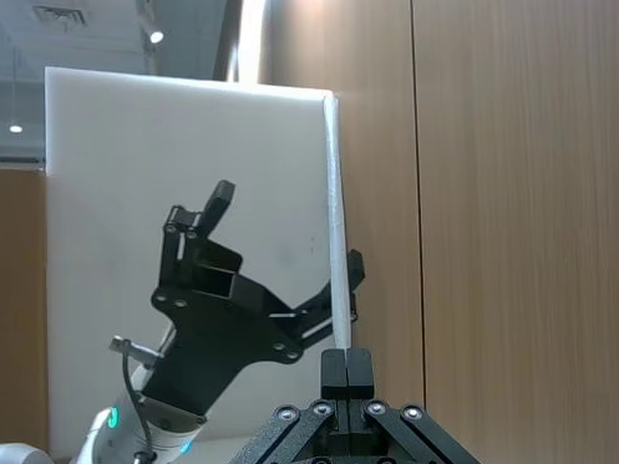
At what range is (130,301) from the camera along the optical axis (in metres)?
0.853

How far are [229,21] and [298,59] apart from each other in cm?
168.8

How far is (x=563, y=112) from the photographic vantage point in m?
0.397

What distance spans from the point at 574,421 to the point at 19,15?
3.379 metres

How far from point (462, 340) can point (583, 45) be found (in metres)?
0.320

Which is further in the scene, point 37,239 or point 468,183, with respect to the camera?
point 37,239

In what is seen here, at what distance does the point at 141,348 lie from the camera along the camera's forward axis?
287mm

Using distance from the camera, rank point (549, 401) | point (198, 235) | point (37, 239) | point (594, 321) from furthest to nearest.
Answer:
point (37, 239) → point (549, 401) → point (594, 321) → point (198, 235)

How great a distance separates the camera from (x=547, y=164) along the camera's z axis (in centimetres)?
41.6

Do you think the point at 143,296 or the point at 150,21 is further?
the point at 150,21

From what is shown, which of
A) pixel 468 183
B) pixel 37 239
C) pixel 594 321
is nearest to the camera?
pixel 594 321

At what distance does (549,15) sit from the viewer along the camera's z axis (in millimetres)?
411

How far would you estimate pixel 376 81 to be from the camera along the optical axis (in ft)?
2.521

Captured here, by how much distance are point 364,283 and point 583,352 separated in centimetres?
48.1

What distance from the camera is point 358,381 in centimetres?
15.5

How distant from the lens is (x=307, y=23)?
3.802 feet

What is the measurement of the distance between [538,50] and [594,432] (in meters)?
0.319

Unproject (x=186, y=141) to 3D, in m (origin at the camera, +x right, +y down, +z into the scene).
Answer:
(-0.222, -0.164, 0.891)

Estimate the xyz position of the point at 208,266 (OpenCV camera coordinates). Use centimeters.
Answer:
(-5.3, 1.8, 25.6)

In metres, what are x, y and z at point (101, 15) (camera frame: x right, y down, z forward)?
(-1.199, -1.250, 2.854)

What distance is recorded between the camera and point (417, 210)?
0.647 meters

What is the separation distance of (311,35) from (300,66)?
0.120 metres
